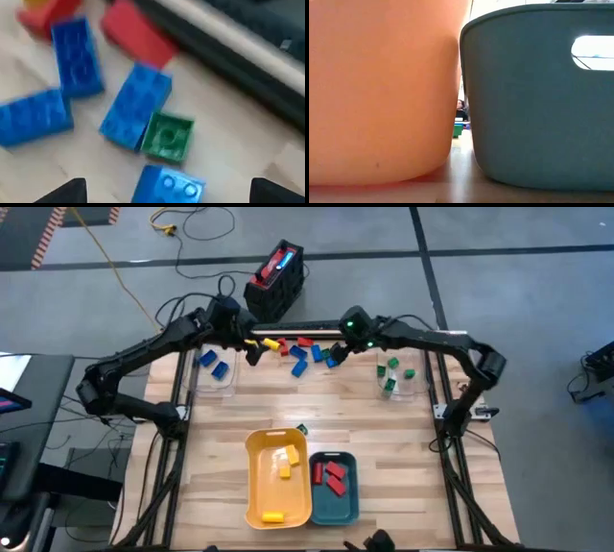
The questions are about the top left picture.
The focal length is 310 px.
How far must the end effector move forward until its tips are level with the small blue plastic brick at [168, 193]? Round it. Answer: About 9 cm
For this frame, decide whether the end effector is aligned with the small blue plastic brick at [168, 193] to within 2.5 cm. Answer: No
